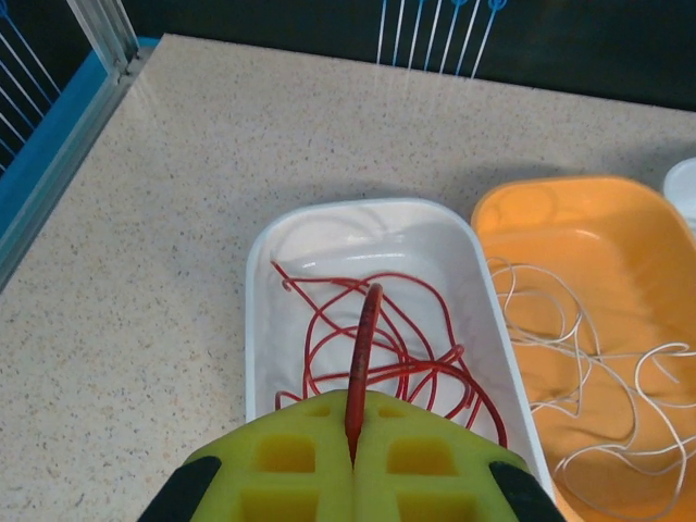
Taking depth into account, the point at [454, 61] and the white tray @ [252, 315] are 14.7 inches apart.
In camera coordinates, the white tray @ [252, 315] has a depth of 10.6 inches.
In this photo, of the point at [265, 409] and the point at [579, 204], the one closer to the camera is the point at [265, 409].
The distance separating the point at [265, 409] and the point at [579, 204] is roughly 11.6 inches.
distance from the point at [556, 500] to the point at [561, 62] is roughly 16.9 inches
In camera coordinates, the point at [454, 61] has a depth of 18.6 inches.
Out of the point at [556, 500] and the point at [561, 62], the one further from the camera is the point at [561, 62].
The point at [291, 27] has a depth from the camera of 18.6 inches.
